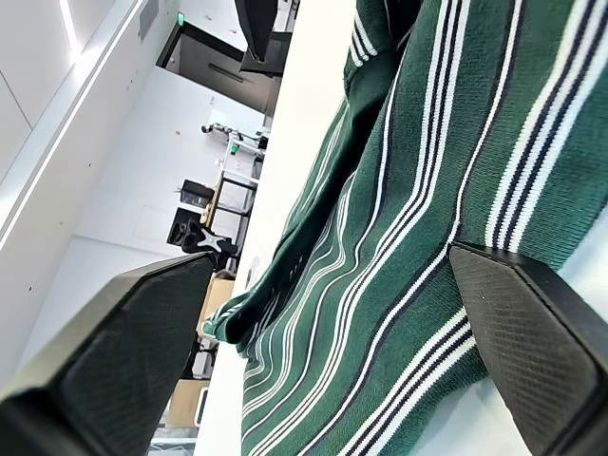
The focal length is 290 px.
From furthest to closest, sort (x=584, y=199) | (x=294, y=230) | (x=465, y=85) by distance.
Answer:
(x=294, y=230) → (x=465, y=85) → (x=584, y=199)

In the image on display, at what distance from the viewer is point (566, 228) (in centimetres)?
7.5

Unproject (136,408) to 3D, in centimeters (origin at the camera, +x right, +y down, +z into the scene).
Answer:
(-3.8, 3.5, 6.1)

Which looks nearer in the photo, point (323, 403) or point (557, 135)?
point (557, 135)

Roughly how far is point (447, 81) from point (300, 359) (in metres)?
0.15

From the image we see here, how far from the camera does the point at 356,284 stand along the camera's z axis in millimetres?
134

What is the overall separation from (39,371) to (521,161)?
11.7cm

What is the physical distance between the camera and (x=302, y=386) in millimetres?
157

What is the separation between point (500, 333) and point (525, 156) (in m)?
0.05

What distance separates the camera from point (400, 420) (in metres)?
0.10

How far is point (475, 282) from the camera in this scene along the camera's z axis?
0.07m

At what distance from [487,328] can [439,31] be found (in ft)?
0.34

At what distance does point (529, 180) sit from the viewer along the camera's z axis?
0.261ft

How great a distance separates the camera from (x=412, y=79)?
0.12m

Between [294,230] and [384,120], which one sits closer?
[384,120]

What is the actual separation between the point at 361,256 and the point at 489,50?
0.296ft

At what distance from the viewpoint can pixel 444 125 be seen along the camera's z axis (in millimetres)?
108

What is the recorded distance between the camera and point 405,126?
0.399 feet

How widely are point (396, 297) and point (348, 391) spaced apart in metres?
0.05

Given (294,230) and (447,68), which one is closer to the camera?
(447,68)

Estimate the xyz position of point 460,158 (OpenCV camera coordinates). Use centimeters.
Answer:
(5.0, -3.0, 10.1)

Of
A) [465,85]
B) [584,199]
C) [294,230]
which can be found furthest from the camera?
[294,230]

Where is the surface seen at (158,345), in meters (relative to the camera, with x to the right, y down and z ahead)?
(-0.037, 0.024, 0.068)
